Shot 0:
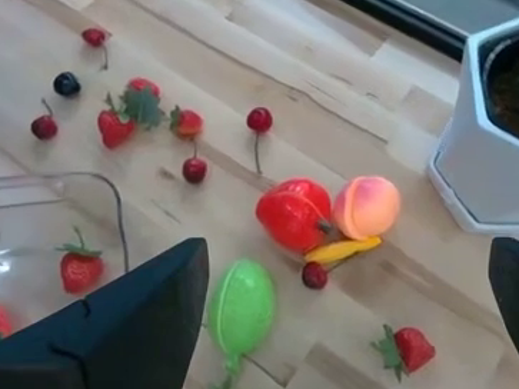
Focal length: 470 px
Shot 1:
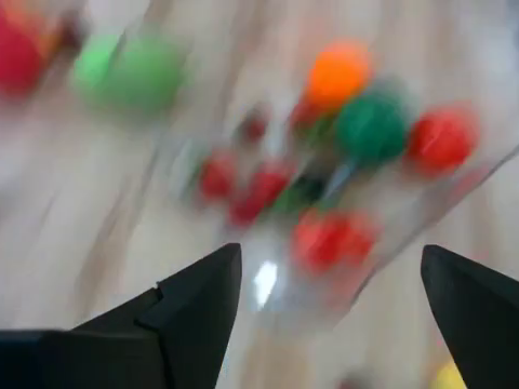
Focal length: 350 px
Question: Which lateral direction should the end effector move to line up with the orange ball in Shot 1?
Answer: right

